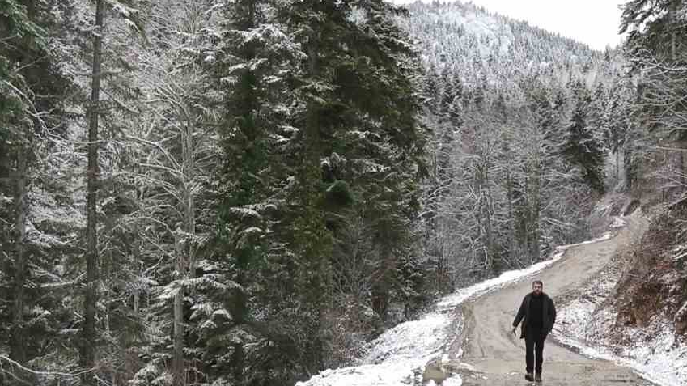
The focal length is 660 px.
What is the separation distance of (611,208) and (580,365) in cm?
5084

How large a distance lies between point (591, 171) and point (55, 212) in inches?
2107

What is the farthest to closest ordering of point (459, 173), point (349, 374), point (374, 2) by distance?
1. point (459, 173)
2. point (374, 2)
3. point (349, 374)

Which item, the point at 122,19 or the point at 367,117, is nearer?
the point at 122,19

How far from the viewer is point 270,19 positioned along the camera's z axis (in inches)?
809

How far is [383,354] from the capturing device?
20.0 metres

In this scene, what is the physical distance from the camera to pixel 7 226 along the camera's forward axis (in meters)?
15.5

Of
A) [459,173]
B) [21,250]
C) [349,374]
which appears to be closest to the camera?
[349,374]

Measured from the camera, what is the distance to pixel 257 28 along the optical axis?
18.6 m

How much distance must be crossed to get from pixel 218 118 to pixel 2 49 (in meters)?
6.92

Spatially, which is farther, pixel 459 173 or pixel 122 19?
pixel 459 173

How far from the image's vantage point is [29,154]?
14671mm

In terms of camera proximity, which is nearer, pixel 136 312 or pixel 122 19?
pixel 122 19

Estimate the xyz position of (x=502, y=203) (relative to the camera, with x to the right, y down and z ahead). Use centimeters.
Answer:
(1375, 95, 5533)

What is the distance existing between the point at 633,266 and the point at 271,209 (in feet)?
44.5

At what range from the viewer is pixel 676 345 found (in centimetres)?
1562

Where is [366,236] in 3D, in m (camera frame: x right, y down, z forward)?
(0.88, 1.64, 24.07)

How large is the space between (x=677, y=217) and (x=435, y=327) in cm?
912

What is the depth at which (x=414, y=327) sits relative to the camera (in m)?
24.0

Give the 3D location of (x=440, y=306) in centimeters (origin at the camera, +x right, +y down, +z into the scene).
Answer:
(489, 567, 3204)

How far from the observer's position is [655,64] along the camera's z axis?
18.7 m

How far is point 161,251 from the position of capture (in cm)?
2175

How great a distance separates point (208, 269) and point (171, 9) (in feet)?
41.6
